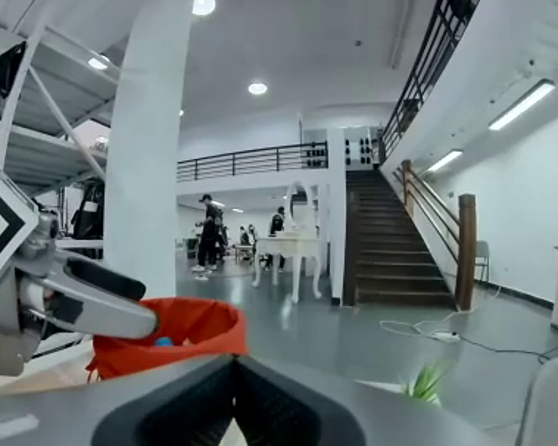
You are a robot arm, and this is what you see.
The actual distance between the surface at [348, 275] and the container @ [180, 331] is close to 2.40m.
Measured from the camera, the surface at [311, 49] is 5.04m away.
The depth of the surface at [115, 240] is 0.76m.
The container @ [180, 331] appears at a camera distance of 0.30m.
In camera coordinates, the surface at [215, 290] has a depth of 3.00m.
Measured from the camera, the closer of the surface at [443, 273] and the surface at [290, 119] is the surface at [443, 273].
